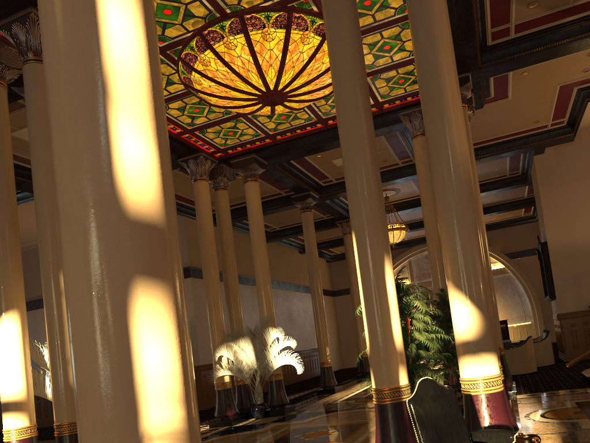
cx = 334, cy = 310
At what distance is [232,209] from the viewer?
1623cm

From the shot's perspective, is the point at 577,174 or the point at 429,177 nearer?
the point at 429,177

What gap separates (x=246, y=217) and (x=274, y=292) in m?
4.83

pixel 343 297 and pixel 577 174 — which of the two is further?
pixel 343 297

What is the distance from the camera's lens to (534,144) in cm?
1346

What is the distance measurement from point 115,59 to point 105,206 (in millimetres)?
451

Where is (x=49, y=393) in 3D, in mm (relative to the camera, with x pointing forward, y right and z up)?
(6565, -3715, -1084)

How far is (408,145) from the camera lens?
42.2 feet

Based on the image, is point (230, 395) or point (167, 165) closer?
point (167, 165)

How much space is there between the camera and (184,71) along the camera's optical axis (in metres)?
7.98

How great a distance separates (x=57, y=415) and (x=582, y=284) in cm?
1300

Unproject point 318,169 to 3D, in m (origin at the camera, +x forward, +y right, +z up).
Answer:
(13.82, -0.48, 3.89)

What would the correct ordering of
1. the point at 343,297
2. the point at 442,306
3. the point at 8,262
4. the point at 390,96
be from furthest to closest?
the point at 343,297 > the point at 390,96 > the point at 442,306 > the point at 8,262

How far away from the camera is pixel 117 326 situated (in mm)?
1412

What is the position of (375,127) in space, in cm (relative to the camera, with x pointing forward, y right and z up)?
(1095, 84, 401)

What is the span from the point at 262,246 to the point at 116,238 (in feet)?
33.1

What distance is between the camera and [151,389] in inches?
56.1

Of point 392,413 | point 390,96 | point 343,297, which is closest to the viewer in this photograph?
point 392,413

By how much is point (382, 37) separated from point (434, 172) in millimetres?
4731

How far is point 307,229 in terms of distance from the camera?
14678 millimetres

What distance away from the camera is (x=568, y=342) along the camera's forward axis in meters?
13.9

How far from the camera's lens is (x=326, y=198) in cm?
1552

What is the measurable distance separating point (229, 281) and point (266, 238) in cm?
867
